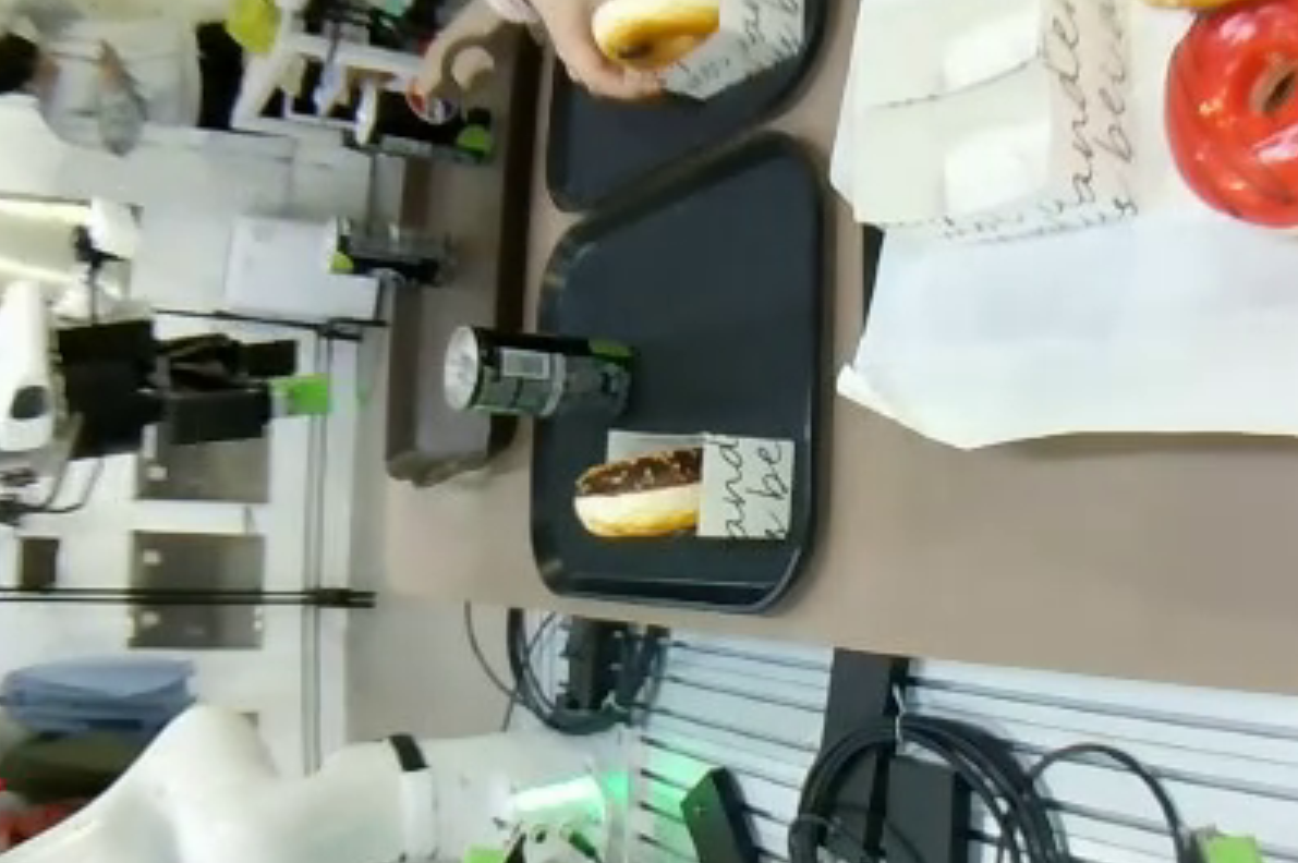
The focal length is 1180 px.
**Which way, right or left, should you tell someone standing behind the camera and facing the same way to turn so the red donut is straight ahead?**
right

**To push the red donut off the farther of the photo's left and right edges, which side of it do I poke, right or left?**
right

